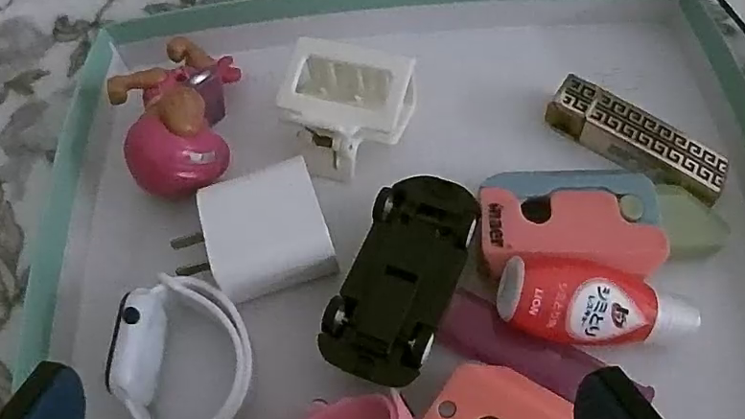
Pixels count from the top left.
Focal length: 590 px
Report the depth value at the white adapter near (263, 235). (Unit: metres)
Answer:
0.202 metres
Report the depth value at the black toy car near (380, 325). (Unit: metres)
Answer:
0.178 metres
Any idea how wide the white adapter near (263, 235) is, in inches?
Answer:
1.7 inches
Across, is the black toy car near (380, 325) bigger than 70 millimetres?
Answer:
No
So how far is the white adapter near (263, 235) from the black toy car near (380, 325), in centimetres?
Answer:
5.2 centimetres
